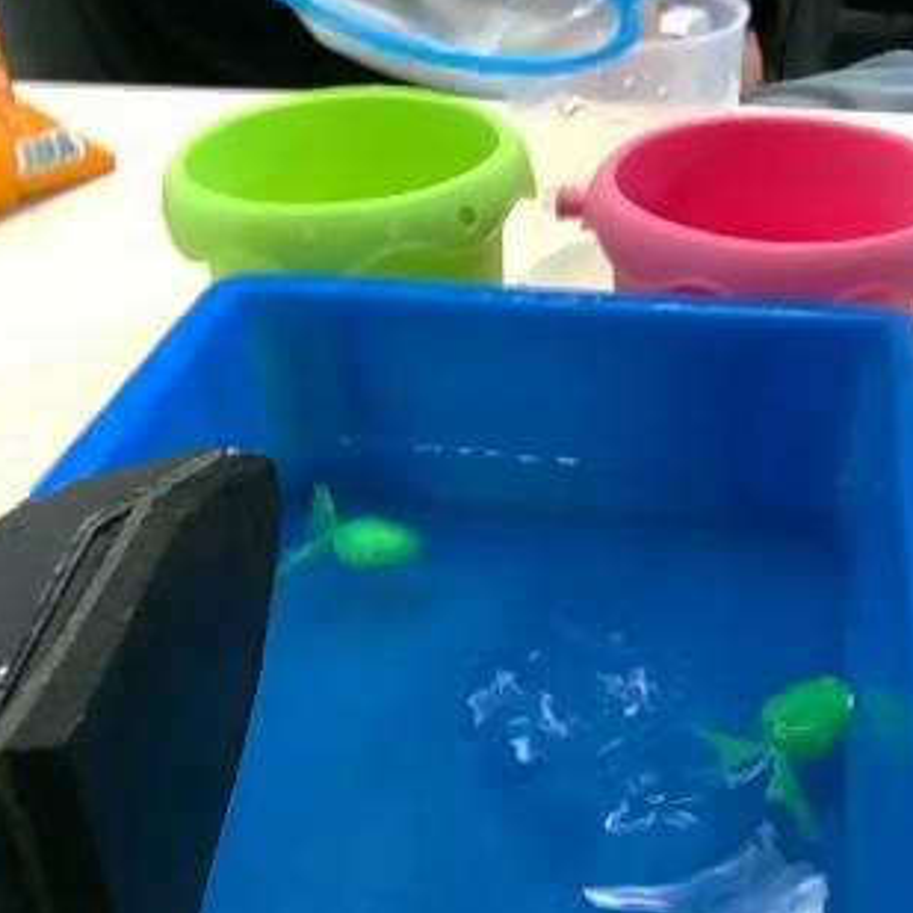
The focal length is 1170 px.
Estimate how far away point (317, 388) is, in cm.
33.6
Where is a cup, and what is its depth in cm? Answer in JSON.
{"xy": [323, 155], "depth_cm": 40.8}
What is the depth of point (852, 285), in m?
0.317
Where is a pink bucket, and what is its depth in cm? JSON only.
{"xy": [737, 205], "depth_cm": 39.8}
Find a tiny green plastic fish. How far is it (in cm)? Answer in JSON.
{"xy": [805, 722], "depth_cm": 26.4}
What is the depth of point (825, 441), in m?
0.318
